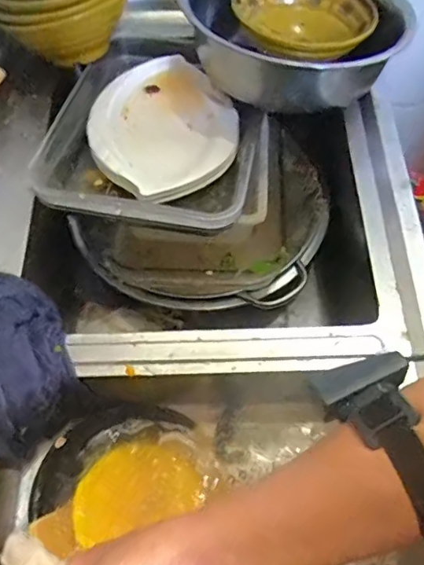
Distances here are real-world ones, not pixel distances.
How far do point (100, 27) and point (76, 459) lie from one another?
0.561 meters

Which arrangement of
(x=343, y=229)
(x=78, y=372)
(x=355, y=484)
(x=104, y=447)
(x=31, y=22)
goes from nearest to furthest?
(x=355, y=484), (x=78, y=372), (x=104, y=447), (x=31, y=22), (x=343, y=229)

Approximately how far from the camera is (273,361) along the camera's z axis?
1.876 feet

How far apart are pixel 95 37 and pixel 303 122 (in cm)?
30.6

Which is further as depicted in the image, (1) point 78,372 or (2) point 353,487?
(1) point 78,372

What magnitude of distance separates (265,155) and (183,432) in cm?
40.1

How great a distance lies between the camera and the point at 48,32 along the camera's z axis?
731 mm

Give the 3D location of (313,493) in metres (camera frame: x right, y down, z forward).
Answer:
(0.059, 0.123, 0.310)

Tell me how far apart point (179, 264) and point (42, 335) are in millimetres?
253

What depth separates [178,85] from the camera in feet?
2.659

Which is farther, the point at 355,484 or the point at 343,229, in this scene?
the point at 343,229

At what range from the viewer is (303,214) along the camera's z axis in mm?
821

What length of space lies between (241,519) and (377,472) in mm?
84

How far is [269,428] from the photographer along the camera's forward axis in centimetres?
66.2

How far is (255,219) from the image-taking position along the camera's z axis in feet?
2.458

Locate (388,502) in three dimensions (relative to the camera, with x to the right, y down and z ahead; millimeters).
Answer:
(102, 128, 307)

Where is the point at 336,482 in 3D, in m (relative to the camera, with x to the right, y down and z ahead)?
(0.072, 0.116, 0.308)

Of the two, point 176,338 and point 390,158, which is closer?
point 176,338

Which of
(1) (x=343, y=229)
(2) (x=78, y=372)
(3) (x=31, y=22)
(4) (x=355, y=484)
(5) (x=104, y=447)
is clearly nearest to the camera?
(4) (x=355, y=484)

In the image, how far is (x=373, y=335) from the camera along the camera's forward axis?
23.12 inches

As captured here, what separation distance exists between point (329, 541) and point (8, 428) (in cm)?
34.5

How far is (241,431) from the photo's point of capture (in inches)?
26.09

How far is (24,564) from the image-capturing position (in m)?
0.312
